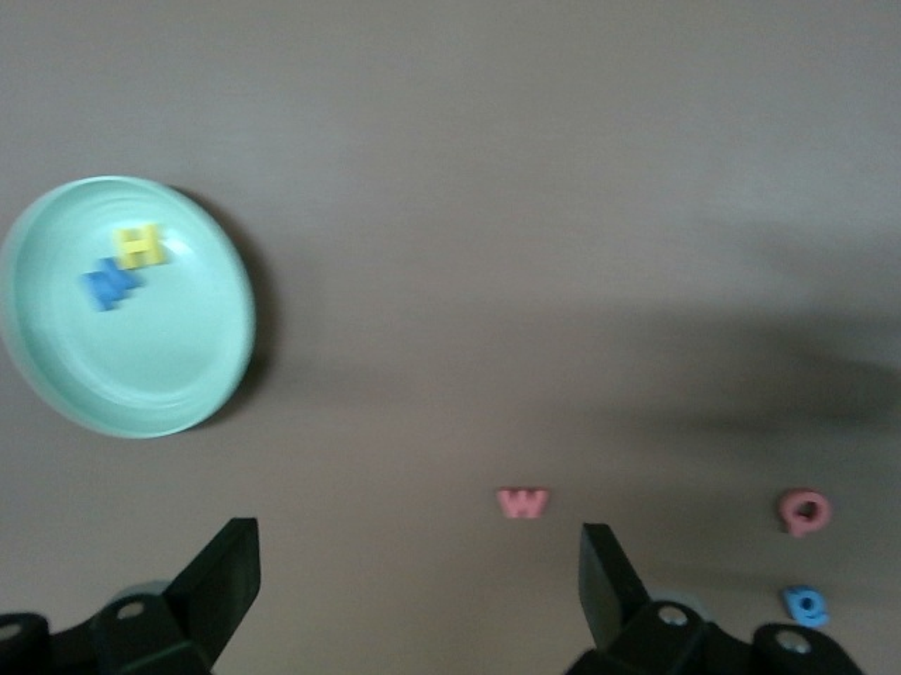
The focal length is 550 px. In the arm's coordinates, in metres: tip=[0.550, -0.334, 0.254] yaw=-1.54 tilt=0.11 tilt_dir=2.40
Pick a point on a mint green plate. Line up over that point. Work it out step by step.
Mint green plate: pixel (142, 369)
Where the gripper would land: (466, 368)
Gap right in the image ≈ -0.262 m
Gap up in the image ≈ 0.001 m
Image right, in the arm's axes = (cos(yaw), sin(yaw)) = (cos(-1.54), sin(-1.54)) = (0.031, -1.000)
Image up, in the arm's axes = (-sin(yaw), cos(yaw)) = (1.000, 0.031)
Move = gap right * image right + gap up * image up = -0.262 * (0.031, -1.000) + 0.001 * (1.000, 0.031) = (-0.007, 0.262) m
Goal = tip + move = (0.550, -0.334) + (-0.007, 0.262) = (0.543, -0.072) m
Length of the move = sqrt((-0.007)^2 + 0.262^2) = 0.262 m
Lined up to begin with (within 0.02 m)? 0.262 >= 0.02, so no
